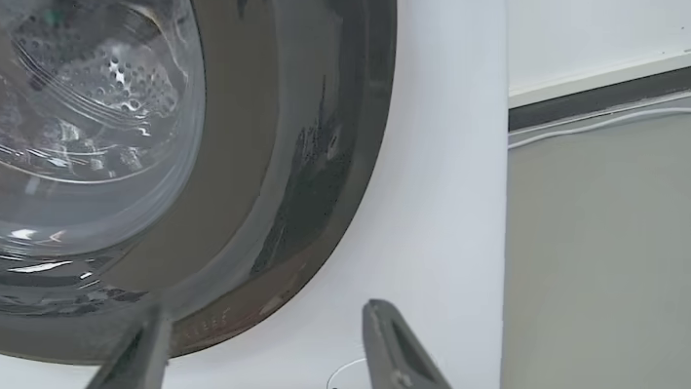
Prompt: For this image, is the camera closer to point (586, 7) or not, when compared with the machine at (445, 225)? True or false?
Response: false

